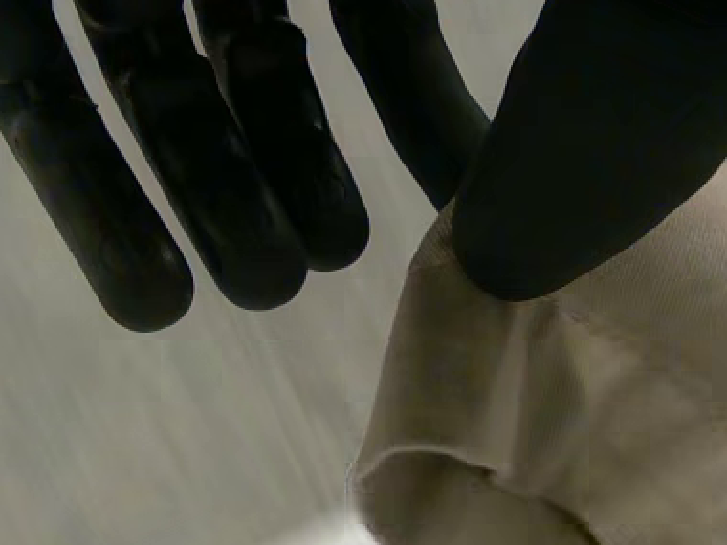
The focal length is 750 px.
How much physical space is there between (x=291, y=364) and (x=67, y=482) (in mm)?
211

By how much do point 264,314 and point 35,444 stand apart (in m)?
0.216

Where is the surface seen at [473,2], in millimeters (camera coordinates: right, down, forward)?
(109, -268, 766)

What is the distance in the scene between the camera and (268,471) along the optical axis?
0.658m

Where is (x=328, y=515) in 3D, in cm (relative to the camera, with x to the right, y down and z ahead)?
(-3.3, 22.3, 67.6)

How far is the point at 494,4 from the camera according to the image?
0.776 metres

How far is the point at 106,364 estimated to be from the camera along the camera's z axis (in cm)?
61.1

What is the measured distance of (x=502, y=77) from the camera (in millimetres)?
775

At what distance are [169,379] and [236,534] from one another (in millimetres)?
149

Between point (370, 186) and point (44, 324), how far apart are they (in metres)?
0.311

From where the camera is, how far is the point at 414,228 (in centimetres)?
72.7

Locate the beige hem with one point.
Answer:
(574, 425)

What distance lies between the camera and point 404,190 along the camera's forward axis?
72.5 cm

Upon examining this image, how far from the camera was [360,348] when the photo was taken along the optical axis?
698 millimetres

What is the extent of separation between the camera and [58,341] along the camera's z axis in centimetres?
59.8
